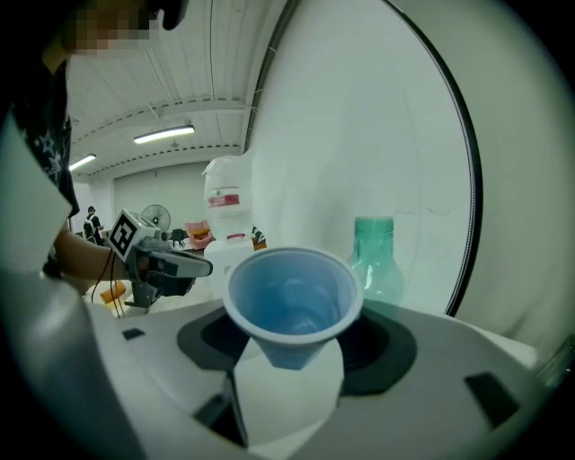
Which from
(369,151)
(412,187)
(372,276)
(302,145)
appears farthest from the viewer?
(302,145)

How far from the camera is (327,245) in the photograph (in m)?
0.545

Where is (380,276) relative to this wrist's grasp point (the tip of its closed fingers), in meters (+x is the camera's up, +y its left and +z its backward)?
(-0.023, -0.147, -0.077)

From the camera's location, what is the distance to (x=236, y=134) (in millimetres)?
2806

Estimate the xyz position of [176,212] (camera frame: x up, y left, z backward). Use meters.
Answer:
(0.430, 3.221, -3.166)

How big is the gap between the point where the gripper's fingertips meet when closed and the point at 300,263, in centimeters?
2.8

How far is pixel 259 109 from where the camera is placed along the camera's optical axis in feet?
5.427

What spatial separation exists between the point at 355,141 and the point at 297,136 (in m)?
0.438

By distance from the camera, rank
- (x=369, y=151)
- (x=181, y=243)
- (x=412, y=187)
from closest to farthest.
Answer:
(x=412, y=187), (x=369, y=151), (x=181, y=243)

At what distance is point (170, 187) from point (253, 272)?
15.061 feet

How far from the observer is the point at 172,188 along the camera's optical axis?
9.975 feet

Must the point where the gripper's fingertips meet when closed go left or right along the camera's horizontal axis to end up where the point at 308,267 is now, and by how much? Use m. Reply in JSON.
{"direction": "right", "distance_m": 0.022}

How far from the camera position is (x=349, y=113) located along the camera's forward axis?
12.97 inches

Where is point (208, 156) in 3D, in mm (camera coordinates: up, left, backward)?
(1989, 2293, -3223)

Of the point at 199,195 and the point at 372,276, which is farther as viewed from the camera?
the point at 199,195

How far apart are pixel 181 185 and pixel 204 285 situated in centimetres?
304.0

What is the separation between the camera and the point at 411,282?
235 millimetres

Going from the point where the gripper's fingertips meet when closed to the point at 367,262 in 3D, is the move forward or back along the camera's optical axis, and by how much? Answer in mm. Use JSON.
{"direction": "forward", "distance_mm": 95}

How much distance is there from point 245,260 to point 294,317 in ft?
0.240

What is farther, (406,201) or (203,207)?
(203,207)

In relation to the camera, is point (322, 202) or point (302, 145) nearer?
point (322, 202)

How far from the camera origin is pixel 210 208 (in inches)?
27.82

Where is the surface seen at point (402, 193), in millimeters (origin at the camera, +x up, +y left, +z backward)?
(75, -244, -245)

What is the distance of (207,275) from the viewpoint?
19.9 cm

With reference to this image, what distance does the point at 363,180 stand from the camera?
34.2 cm

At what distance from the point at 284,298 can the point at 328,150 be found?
1.687 ft

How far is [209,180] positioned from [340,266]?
0.822 metres
